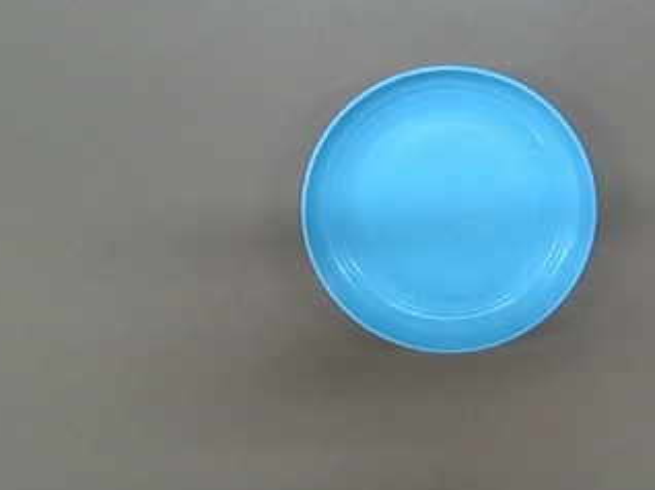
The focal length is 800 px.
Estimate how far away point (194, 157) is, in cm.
54.7
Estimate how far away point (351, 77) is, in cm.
53.4
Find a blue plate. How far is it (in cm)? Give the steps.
Pixel: (450, 211)
Opposite edges: (301, 210), (596, 210)
Span in pixels = 596 − 301 = 295 px
Actual span ≈ 19.7 cm
Distance = focal length × actual span ÷ span in pixels = 800 × 19.7 ÷ 295 = 53.4 cm
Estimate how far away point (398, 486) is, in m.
0.615
